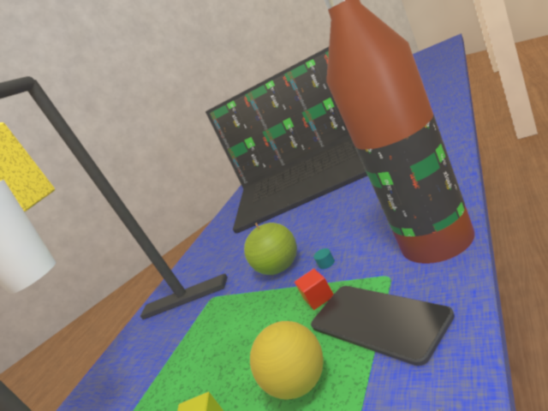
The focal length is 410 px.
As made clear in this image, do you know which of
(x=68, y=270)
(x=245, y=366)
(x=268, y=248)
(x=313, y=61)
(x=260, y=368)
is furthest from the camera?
(x=68, y=270)

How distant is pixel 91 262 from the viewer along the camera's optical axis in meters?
2.640

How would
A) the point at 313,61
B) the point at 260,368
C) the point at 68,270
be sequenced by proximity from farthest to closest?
the point at 68,270 > the point at 313,61 > the point at 260,368

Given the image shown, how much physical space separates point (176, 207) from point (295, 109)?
2.073 m

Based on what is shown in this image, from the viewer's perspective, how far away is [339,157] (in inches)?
34.72

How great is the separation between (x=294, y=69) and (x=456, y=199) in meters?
0.603

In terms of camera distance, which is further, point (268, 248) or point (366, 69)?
point (268, 248)

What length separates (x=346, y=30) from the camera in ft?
1.280

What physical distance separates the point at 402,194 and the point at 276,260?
0.698 feet

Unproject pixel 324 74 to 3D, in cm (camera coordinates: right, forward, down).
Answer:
(11.7, 93.8, -29.9)

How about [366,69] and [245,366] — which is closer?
[366,69]

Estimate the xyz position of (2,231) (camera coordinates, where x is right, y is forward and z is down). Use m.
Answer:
(-0.234, 0.355, 0.023)

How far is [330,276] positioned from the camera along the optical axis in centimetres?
54.5

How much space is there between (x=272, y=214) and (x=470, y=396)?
522 millimetres

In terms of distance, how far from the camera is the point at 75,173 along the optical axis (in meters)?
2.545

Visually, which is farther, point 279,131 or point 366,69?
point 279,131

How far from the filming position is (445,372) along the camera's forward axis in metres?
0.346

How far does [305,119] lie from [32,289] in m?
2.281

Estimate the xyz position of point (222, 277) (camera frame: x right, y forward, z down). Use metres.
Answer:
(-0.083, 0.660, 0.116)

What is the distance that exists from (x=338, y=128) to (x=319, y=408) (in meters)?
0.698

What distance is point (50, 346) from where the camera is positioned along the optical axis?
2.442m

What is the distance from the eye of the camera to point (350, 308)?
457mm

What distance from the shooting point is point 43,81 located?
241.2 centimetres
